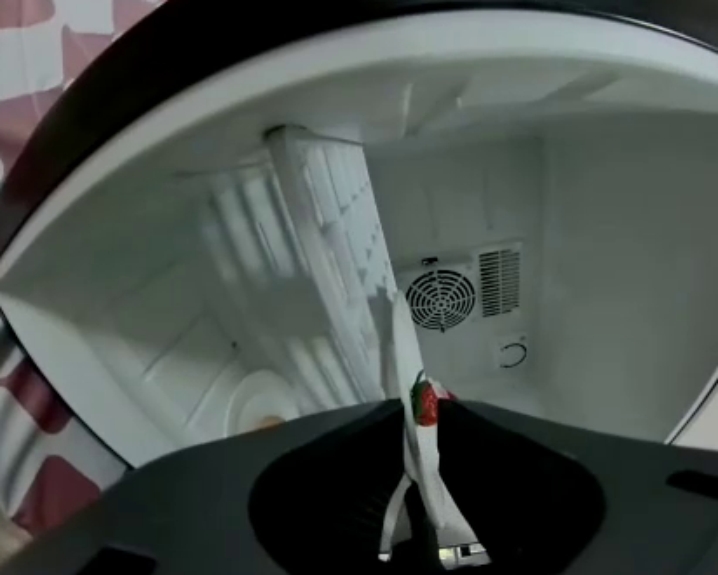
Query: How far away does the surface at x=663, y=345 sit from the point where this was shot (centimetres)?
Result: ~9.8 centimetres.
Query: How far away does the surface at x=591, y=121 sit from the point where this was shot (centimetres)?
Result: ~12.0 centimetres.
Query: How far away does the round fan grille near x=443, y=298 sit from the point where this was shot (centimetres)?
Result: ~27.5 centimetres.
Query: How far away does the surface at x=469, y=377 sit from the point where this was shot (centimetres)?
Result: ~34.4 centimetres.
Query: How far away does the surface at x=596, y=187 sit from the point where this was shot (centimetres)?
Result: ~13.9 centimetres.
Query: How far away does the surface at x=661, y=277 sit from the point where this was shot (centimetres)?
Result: ~9.5 centimetres.
